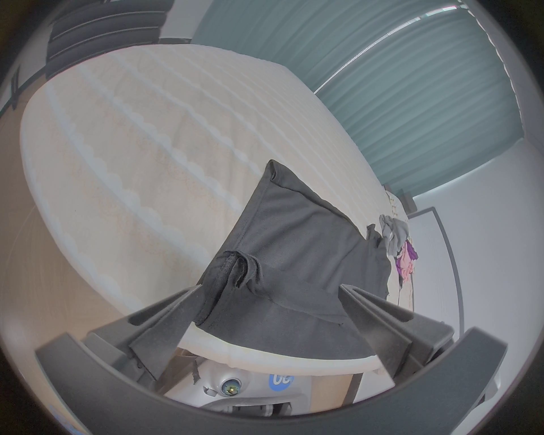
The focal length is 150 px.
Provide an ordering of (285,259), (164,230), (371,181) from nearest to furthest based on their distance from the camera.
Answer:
(164,230), (285,259), (371,181)

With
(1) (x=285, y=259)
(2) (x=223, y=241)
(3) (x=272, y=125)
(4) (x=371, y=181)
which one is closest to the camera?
(2) (x=223, y=241)

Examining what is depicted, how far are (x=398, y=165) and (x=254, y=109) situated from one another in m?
1.900

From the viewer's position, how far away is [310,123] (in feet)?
1.578

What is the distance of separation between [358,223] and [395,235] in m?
0.360

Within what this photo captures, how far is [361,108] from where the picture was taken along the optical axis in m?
1.109

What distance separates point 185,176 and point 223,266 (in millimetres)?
111

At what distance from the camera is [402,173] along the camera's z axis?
1368mm

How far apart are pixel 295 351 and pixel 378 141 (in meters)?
1.879

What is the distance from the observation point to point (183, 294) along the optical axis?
0.074m

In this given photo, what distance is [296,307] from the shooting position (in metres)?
0.176

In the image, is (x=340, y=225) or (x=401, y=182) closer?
(x=340, y=225)

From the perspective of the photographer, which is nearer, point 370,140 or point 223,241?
point 223,241

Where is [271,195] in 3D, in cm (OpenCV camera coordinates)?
(0.1, -3.4, 22.2)

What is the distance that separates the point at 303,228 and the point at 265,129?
22.1cm

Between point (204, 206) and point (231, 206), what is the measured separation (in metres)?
0.034

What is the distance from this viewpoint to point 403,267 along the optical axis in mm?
661

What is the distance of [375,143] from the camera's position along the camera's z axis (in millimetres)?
1288

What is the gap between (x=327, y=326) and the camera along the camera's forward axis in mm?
197

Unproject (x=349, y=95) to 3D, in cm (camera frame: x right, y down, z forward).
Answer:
(76.9, -119.6, 106.5)

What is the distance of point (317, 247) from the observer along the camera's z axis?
0.244 m

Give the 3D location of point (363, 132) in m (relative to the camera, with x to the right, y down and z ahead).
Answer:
(0.985, -0.909, 1.272)

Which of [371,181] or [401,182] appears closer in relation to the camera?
[371,181]
